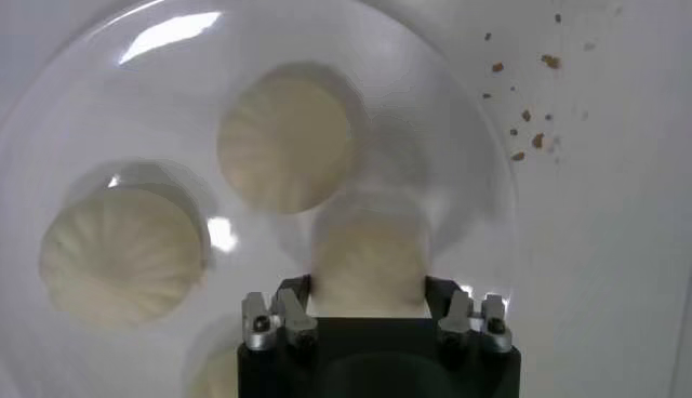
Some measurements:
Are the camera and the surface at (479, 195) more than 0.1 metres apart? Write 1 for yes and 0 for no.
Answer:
1
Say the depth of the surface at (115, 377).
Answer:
Approx. 0.230 metres.
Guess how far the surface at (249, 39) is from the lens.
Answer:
Approx. 0.208 metres.
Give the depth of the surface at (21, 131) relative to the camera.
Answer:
Approx. 0.191 metres.
